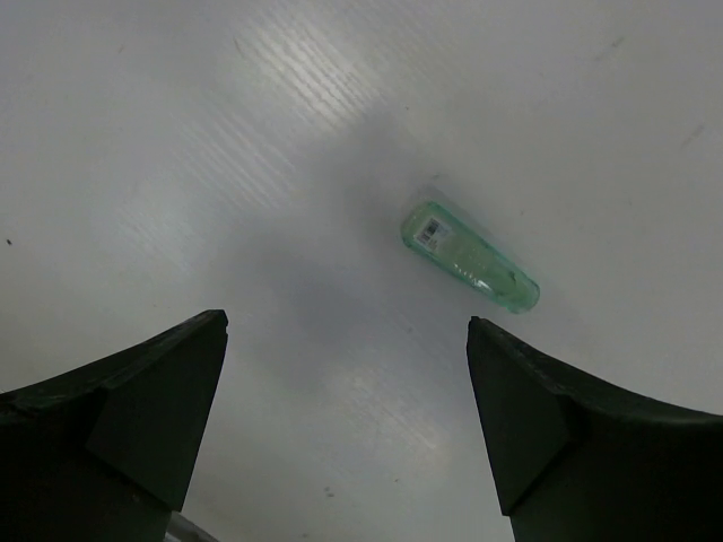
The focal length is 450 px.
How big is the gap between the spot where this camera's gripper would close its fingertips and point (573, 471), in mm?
87

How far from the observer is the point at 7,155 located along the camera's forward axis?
22.5 centimetres

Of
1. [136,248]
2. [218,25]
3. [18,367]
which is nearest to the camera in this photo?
[218,25]

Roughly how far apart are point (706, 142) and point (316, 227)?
208mm

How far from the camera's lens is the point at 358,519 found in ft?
0.974

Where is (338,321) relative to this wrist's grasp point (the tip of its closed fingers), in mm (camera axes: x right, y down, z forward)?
(-7, 10, 105)

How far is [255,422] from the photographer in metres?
0.274

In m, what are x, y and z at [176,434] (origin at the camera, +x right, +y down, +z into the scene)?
(-0.047, 0.040, 0.112)

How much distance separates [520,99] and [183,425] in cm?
20.7

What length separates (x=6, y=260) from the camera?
9.52 inches

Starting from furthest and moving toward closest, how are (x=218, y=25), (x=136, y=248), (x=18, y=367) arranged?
(x=18, y=367), (x=136, y=248), (x=218, y=25)

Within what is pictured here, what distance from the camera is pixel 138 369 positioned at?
93mm

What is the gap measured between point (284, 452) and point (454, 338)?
130 millimetres

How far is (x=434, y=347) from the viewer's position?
260 mm

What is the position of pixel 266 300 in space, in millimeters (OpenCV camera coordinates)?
(-54, 14, 250)

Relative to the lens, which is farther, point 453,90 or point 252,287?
point 252,287

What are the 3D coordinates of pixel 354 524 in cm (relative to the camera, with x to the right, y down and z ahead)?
(-0.5, 16.9, 29.8)

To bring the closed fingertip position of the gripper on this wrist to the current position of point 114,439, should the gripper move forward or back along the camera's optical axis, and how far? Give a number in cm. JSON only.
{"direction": "back", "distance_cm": 6.5}

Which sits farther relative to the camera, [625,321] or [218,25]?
[625,321]

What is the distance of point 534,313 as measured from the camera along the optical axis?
0.254 m

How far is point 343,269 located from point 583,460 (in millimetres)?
183

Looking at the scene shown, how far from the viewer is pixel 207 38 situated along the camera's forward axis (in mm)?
211

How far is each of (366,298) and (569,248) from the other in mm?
115

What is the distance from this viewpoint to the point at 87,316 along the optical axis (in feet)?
0.827

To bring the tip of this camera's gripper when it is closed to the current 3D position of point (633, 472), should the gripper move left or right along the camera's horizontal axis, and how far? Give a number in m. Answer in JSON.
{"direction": "right", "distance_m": 0.042}

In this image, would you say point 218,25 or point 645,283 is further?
point 645,283

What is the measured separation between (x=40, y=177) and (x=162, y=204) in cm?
6.4
